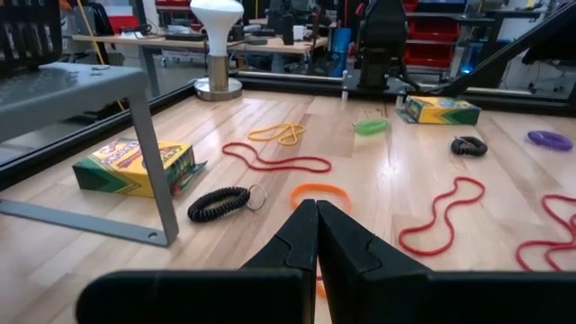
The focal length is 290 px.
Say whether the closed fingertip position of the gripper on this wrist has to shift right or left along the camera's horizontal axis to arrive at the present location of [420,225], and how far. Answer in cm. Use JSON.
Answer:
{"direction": "right", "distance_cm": 10.6}

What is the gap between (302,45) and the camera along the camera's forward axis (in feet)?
6.089

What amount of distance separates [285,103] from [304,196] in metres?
0.306

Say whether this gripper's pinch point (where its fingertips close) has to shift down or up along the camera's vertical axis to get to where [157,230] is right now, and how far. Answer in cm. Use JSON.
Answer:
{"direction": "down", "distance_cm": 3.7}

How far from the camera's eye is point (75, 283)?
200 mm

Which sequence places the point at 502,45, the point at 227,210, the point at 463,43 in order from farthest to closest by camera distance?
the point at 463,43
the point at 502,45
the point at 227,210

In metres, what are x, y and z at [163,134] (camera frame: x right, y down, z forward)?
(-0.187, -0.044, 0.429)

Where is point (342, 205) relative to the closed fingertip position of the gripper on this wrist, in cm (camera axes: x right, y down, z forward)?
(4.0, 2.1, 17.2)

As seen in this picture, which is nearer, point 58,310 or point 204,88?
point 58,310

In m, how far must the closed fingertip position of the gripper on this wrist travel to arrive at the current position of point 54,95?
0.127

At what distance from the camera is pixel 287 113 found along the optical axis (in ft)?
1.686

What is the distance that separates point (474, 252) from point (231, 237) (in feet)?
0.644

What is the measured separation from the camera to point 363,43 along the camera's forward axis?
540mm

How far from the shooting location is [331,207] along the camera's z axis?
0.321 feet

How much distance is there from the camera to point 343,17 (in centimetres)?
335.4

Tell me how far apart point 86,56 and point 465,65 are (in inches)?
149.16

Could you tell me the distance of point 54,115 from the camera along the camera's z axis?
0.128m

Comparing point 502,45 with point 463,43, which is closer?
point 502,45

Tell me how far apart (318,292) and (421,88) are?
515 mm

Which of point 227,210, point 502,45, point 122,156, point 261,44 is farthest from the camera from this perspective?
point 502,45

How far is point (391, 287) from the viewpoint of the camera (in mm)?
45

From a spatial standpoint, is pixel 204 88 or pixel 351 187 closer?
pixel 351 187

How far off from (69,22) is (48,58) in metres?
2.581

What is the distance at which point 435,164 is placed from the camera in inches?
14.09

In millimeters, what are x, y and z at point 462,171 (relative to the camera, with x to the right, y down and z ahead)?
(204, 8, 343)

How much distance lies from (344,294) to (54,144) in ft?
1.386

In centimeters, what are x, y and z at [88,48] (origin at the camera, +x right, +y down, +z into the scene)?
(-163.9, -94.7, 234.4)
